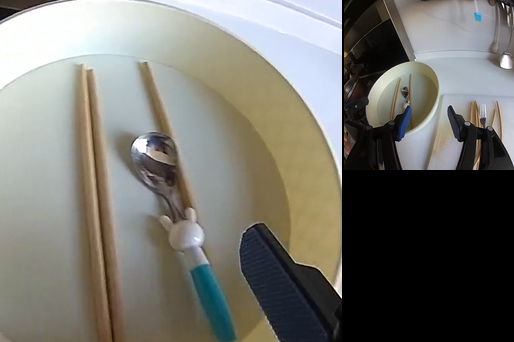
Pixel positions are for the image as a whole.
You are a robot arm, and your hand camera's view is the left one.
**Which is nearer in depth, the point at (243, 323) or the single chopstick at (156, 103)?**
The point at (243, 323), I think.

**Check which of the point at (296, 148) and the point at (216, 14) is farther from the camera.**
The point at (216, 14) is the more distant one.

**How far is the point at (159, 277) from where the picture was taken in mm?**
It's about 244 millimetres away.

